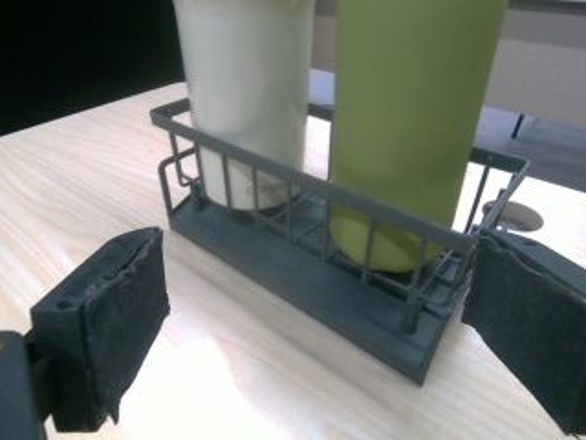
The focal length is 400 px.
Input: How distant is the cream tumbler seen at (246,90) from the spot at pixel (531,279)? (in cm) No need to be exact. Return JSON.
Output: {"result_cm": 19}
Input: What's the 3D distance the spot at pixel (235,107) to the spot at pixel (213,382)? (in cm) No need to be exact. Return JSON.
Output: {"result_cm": 16}
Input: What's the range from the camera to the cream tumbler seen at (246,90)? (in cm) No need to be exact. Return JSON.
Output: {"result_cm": 23}
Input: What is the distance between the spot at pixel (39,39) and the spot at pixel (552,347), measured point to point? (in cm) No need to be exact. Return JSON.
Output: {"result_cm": 80}
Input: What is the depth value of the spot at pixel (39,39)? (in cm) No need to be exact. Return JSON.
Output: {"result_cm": 64}
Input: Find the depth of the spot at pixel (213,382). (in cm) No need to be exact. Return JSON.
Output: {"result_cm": 22}
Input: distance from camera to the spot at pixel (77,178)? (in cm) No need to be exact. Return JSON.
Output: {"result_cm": 41}
